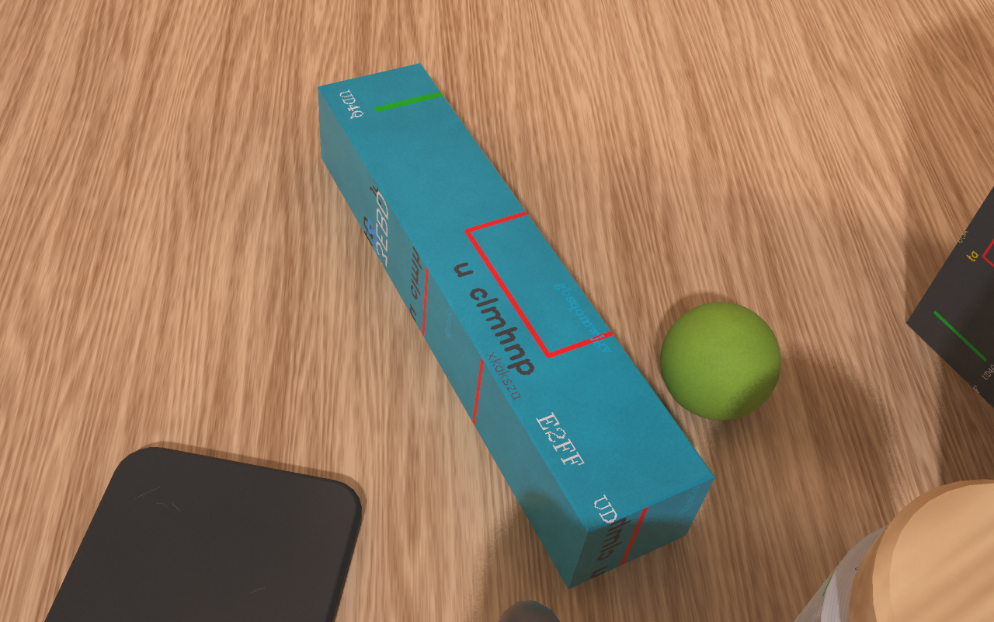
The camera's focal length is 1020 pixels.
If you stretched a string from the spot at (947, 612) straight to the ball at (720, 361), how long would it be? Roughly is fine. Say it as you would aloud.
Answer:
seventeen centimetres
Is the box at (511, 328) less than 20 centimetres away from where the picture was taken?
Answer:
no
Of the spot at (947, 612) and the ball at (720, 361), which sits deeper in the scene?
Answer:
the ball at (720, 361)
Looking at this photo, what's the depth of the spot at (200, 18)? Roughly is fine. Say it as you would aloud.
Answer:
forty-seven centimetres
Which one is closer to the lens, the spot at (549, 264) or the spot at (670, 34), in this image?
Answer:
the spot at (549, 264)
the camera and the spot at (767, 368) less than 22 centimetres apart?
Answer:
no
